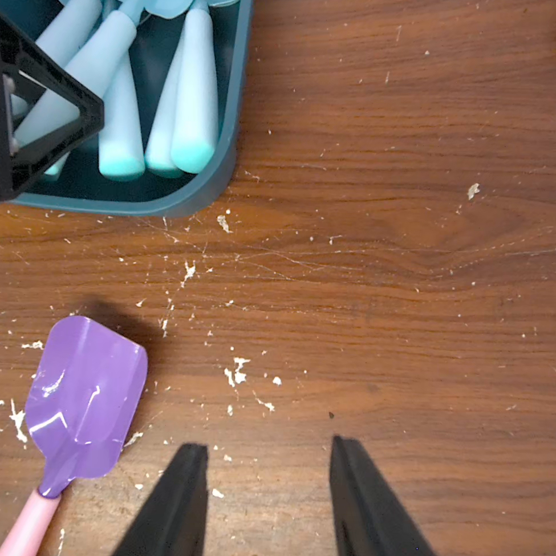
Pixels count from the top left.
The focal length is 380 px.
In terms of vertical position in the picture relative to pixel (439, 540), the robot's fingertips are further up.
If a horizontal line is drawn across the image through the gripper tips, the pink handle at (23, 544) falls below it.
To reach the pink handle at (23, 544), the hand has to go left.
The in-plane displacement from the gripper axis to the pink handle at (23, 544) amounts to 14.1 cm to the left and 16.1 cm down.
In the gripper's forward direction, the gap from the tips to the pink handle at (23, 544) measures 6.7 cm.
